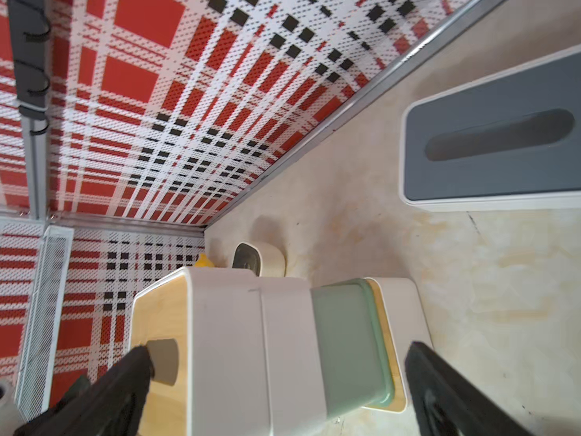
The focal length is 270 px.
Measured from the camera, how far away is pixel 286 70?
1.502 feet

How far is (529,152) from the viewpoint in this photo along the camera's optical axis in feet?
0.875

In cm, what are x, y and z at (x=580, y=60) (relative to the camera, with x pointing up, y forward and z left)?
(12.8, 24.6, -25.2)

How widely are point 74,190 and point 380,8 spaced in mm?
735

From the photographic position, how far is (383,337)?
30.0cm

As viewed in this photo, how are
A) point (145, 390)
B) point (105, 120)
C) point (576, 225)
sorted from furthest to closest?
point (105, 120) > point (576, 225) > point (145, 390)

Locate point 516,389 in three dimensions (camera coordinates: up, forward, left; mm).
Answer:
(-166, 294, -233)

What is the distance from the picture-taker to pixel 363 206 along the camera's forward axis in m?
0.453

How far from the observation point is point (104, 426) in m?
0.075

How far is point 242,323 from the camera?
7.89 inches

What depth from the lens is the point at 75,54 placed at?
344 mm

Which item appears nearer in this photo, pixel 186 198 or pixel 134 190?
pixel 134 190

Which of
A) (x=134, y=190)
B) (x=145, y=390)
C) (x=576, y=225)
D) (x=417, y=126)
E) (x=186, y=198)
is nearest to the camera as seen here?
(x=145, y=390)

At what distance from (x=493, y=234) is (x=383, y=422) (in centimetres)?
28.0

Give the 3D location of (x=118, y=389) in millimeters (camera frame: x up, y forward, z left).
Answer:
(-48, 77, 52)

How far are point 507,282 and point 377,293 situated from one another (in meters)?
0.139

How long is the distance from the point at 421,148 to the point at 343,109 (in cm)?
22.5

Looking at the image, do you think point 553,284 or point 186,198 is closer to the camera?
point 553,284

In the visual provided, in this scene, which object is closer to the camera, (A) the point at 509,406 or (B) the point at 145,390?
(B) the point at 145,390

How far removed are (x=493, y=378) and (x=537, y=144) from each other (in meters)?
0.232

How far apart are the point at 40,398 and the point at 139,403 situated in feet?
2.444

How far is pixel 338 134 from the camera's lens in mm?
511

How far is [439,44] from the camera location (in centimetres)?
39.6
